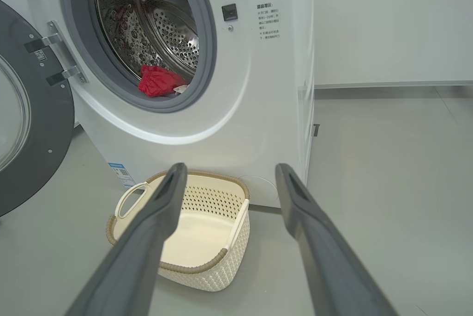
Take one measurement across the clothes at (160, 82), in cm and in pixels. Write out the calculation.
True size ≈ 8.9 cm
Opposite edges: (141, 79), (179, 85)
Apparent size = √((179 - 141)² + (85 - 79)²) = 38 px
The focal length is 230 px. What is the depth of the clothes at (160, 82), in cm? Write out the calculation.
Distance from the camera = focal length × true size / apparent size = 230 × 8.9 / 38 = 53.9 cm
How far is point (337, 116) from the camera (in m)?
0.855
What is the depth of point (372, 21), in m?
0.705
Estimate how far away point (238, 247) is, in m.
0.423
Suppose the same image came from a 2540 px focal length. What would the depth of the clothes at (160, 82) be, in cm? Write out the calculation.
Distance from the camera = focal length × true size / apparent size = 2540 × 8.9 / 38 = 594.9 cm
